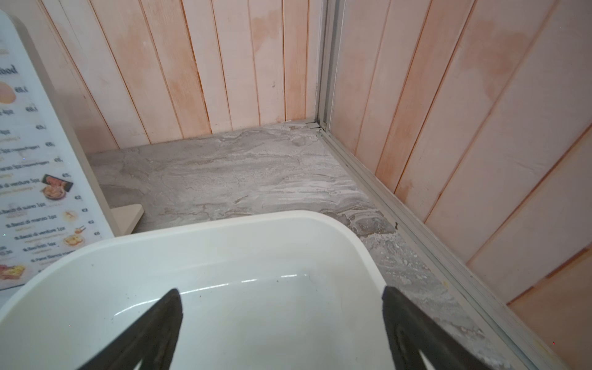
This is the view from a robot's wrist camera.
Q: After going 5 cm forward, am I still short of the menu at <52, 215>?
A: Yes.
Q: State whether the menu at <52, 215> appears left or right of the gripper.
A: Left, judging by the image.
